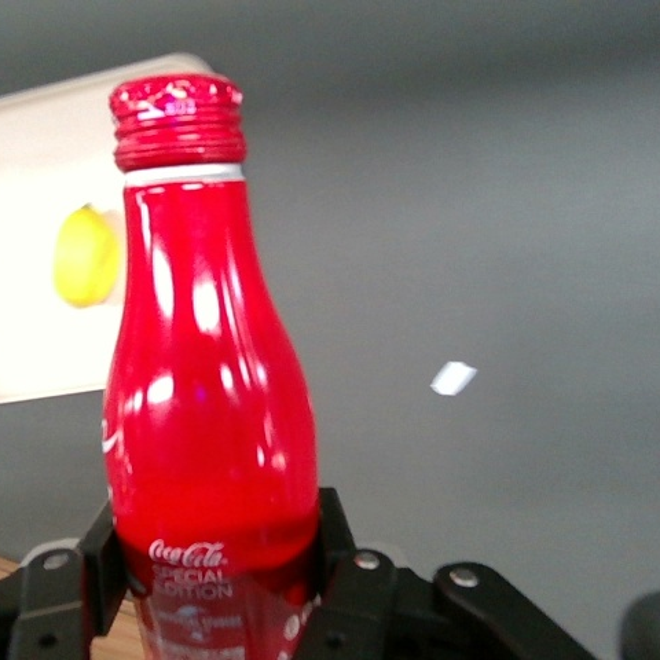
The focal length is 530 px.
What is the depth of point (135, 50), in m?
0.434
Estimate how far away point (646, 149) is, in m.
0.405
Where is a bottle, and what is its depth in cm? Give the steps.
Location: (208, 413)
Endpoints: (110, 374), (298, 363)
Span in the image = sqrt((298 - 110)^2 + (374 - 363)^2) = 188 px
Actual span: about 4.0 cm
Depth = focal length * actual span / span in the image = 530 * 4.0 / 188 = 11.3 cm
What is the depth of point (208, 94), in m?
0.100
